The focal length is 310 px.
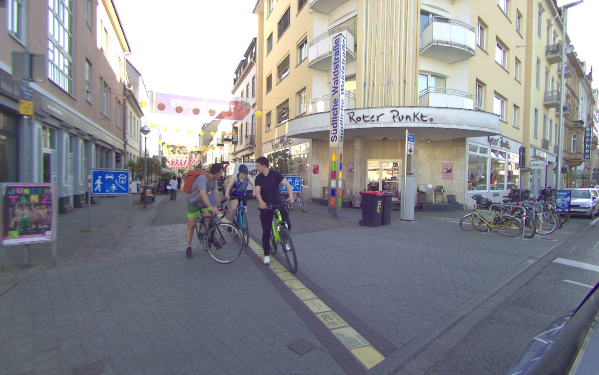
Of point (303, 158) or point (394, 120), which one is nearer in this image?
point (394, 120)

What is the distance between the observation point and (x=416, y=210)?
13.8 metres

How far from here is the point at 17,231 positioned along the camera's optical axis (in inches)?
181

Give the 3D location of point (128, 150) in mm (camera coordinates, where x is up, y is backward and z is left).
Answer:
(2876, -27529, 14837)

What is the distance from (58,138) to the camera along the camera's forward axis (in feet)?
37.0

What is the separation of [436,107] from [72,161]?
15578 millimetres

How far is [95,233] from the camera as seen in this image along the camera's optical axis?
24.2 feet

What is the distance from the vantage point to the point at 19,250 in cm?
556

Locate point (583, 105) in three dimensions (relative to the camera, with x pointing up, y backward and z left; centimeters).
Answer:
(1071, -4388, -4088)

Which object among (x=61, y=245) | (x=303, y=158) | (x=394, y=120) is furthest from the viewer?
(x=303, y=158)

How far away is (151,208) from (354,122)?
31.0ft

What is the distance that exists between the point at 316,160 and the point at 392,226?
8.70 meters

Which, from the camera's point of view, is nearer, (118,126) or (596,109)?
(118,126)

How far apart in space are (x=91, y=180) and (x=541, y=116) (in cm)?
3245

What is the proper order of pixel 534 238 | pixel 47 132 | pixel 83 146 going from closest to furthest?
pixel 534 238
pixel 47 132
pixel 83 146

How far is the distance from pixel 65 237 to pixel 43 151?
19.9ft

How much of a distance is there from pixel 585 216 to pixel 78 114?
75.8 ft

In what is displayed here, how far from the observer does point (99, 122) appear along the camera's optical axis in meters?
17.2

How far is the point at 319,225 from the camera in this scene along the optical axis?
918 cm

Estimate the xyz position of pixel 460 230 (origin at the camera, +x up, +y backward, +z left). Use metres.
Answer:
(-1.29, -8.94, -4.76)

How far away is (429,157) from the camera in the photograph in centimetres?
1716

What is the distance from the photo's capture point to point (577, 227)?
10.4 m

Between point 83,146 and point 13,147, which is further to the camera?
point 83,146
